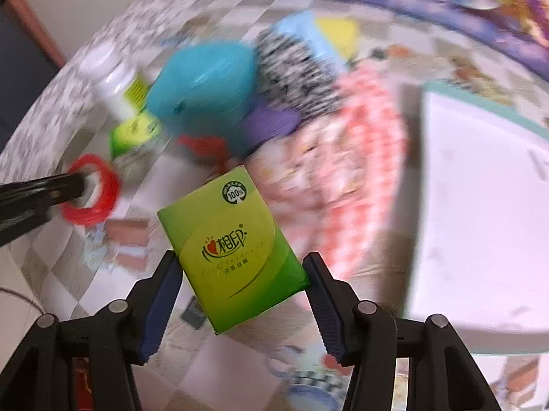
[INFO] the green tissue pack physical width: 4.3 cm
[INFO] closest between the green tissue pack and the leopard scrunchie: the green tissue pack
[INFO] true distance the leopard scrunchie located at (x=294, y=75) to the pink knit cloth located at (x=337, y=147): 6.7 cm
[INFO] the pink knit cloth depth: 18.3 cm
